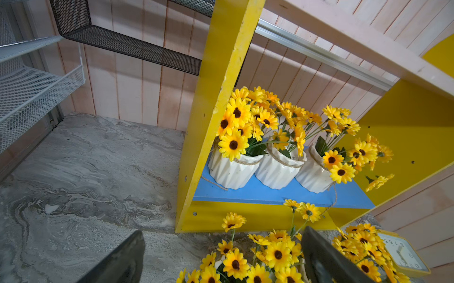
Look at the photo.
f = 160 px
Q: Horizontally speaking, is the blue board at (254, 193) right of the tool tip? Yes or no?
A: Yes.
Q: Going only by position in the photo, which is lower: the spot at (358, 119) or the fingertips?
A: The fingertips.
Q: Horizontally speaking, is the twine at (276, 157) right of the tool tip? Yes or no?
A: Yes.
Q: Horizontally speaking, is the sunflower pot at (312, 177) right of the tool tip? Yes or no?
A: Yes.
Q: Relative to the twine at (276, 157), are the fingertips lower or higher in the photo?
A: Lower.
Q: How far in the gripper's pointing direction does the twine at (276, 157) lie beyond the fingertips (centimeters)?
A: 19.6 cm.
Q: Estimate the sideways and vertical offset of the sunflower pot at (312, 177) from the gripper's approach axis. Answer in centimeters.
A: Right by 20.1 cm, then down by 13.3 cm.
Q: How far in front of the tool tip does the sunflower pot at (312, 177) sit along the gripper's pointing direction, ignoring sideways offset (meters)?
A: 0.223 m.
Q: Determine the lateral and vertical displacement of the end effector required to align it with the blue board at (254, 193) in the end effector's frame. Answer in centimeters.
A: Right by 6.2 cm, then down by 13.4 cm.
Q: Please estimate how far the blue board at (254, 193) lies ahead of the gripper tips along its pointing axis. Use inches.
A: 7.0 in.
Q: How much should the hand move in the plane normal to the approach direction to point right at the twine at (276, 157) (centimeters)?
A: Right by 10.2 cm, then down by 6.8 cm.
